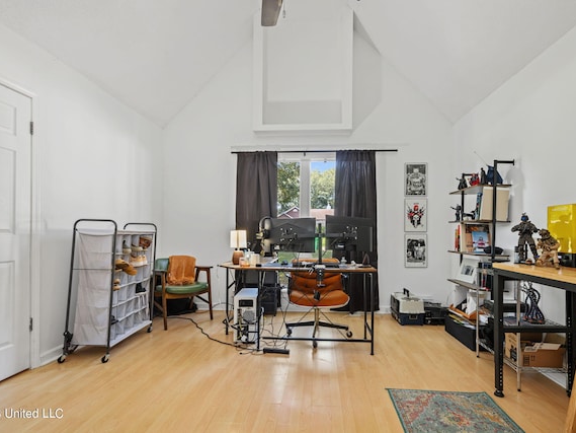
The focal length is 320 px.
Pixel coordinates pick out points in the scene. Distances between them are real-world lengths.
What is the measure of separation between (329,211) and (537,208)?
2523 mm

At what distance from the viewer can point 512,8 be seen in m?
2.48

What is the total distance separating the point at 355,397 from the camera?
87.5 inches

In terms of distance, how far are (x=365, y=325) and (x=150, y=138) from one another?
146 inches

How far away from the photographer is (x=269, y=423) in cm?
194

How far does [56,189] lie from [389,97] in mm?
4122

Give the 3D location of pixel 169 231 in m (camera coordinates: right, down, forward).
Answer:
(-1.74, 0.22, 4.75)

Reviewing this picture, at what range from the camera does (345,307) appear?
4361 millimetres

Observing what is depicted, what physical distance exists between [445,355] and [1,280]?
3.79 m

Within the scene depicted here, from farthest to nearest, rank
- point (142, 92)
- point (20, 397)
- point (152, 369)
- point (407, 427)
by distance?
1. point (142, 92)
2. point (152, 369)
3. point (20, 397)
4. point (407, 427)

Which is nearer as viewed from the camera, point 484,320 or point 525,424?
point 525,424

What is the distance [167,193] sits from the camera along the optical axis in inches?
188

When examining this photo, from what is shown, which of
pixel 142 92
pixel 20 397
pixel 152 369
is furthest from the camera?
pixel 142 92

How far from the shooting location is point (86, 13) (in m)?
2.71

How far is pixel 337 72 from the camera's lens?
4.53 metres

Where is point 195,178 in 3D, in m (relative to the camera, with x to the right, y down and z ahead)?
(-1.36, -0.55, 4.75)

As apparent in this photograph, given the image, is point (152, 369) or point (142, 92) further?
point (142, 92)

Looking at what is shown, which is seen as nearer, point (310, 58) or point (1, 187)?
point (1, 187)

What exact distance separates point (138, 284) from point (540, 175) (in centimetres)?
406

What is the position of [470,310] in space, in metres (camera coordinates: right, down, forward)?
(1.89, 0.98, 3.23)

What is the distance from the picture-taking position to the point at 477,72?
330 centimetres

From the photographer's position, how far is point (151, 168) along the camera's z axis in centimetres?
448

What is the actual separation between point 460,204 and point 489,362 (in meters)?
2.09
